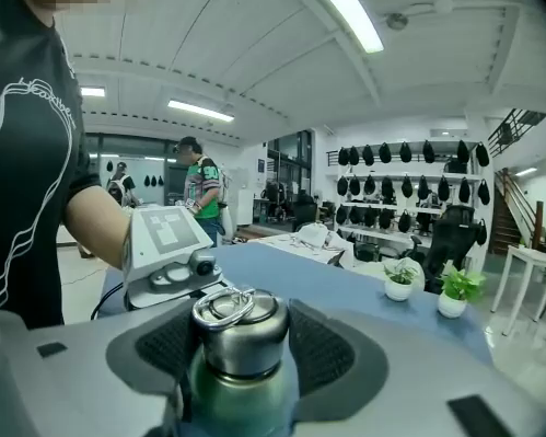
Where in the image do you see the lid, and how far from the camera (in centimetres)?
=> (242, 336), 7.1 cm
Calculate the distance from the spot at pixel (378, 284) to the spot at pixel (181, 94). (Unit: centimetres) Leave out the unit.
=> 343.2
